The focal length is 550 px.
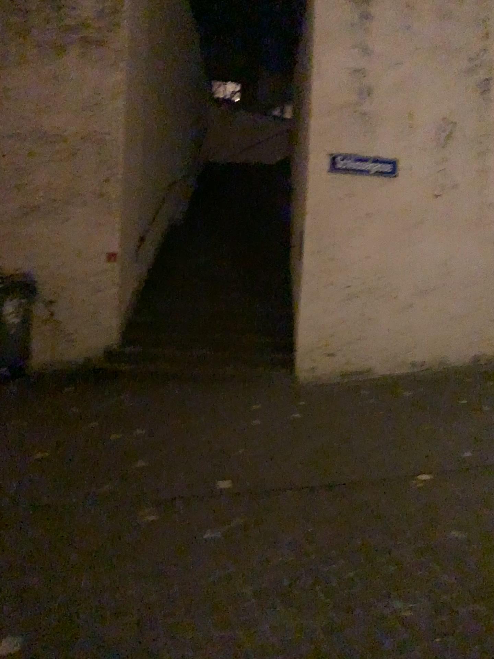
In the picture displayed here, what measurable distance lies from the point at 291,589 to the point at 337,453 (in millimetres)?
1990

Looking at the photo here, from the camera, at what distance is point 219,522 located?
3197mm

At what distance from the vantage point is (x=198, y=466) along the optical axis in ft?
13.5

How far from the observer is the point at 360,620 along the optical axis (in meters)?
2.29

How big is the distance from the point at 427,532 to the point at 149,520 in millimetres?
1596

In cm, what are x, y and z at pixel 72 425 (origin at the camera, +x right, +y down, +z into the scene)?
(-159, 93, 498)

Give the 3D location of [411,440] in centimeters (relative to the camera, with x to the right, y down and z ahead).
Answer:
(142, 101, 468)

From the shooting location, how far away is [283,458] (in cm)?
429

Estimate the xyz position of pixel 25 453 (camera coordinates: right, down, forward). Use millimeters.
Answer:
(-1744, 1035, 4328)

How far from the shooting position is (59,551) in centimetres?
284

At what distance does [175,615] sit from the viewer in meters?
2.32

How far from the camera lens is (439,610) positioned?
2.38 metres

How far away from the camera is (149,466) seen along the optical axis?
4098 mm

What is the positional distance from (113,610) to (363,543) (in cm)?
134

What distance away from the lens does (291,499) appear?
3.54m
